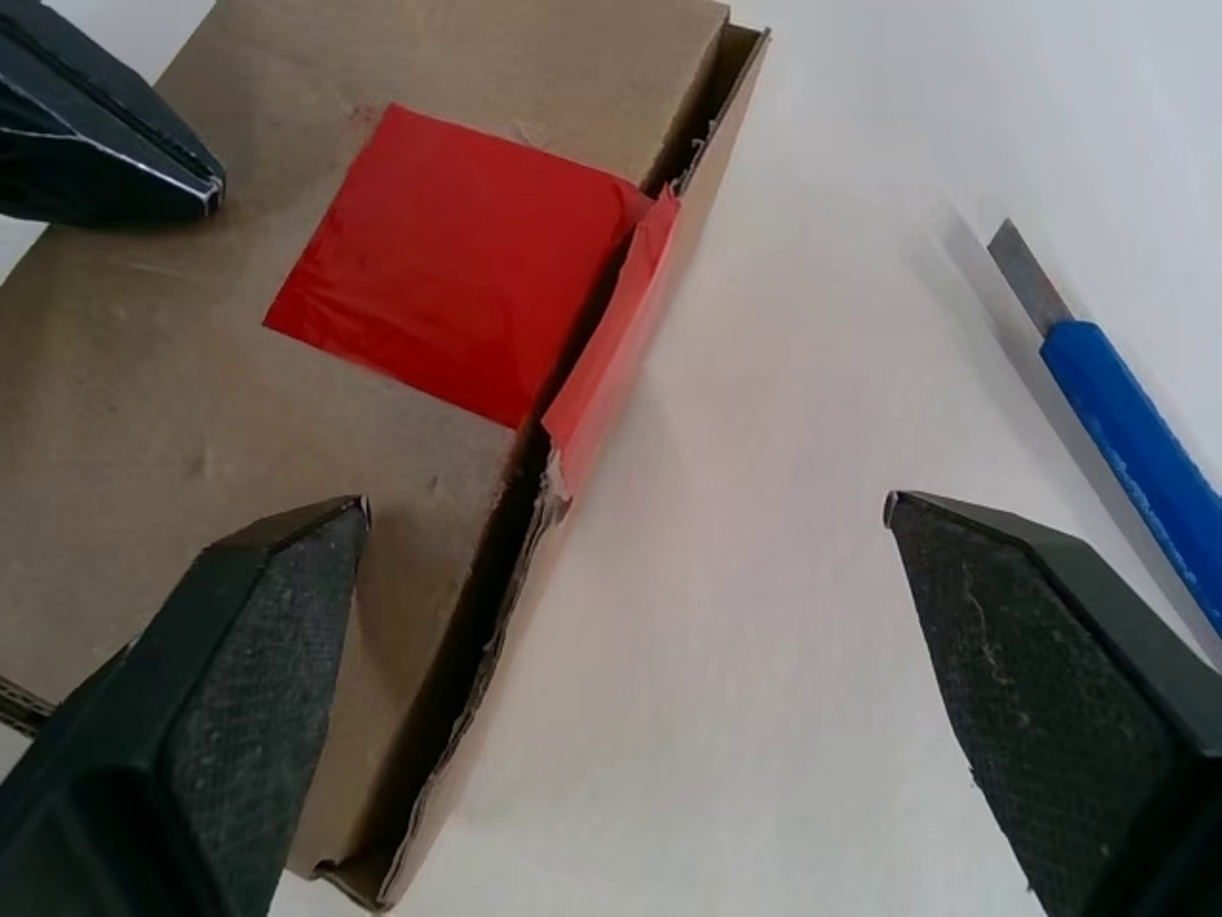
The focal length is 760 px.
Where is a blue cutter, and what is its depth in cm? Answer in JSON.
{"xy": [1129, 442], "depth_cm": 15.6}
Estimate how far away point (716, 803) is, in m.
0.14
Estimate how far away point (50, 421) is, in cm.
10.5
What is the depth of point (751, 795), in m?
0.14
